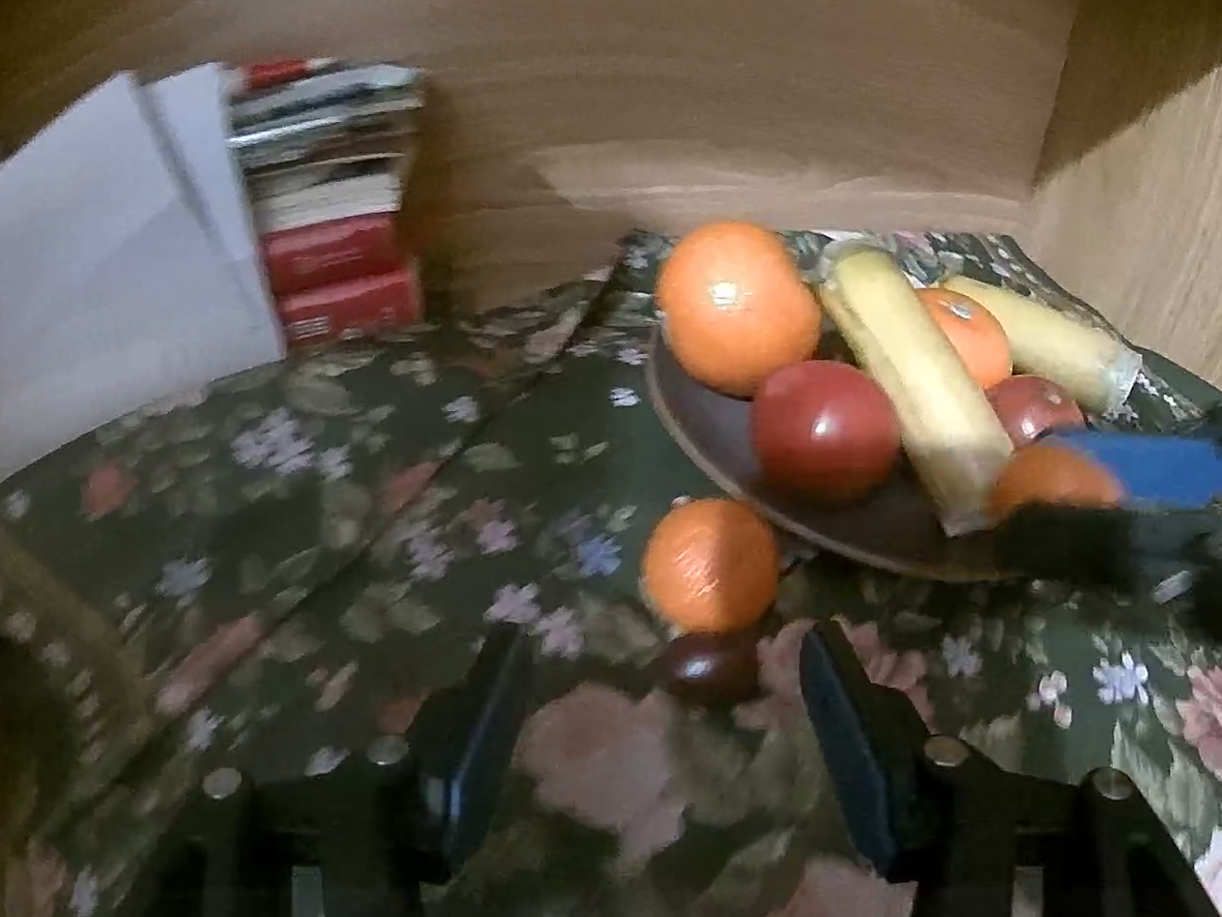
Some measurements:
### Is the small orange at (713, 559) thinner than 0.08 meters in width? Return a boolean.
True

### In this photo, with respect to the dark plate at (890, 533), does the flowered dark-green cloth at (257, 568) appear left or right?
Left.

### Getting the flowered dark-green cloth at (257, 568) to the small orange at (713, 559) means moving it which way on screen, right or left?
Right.

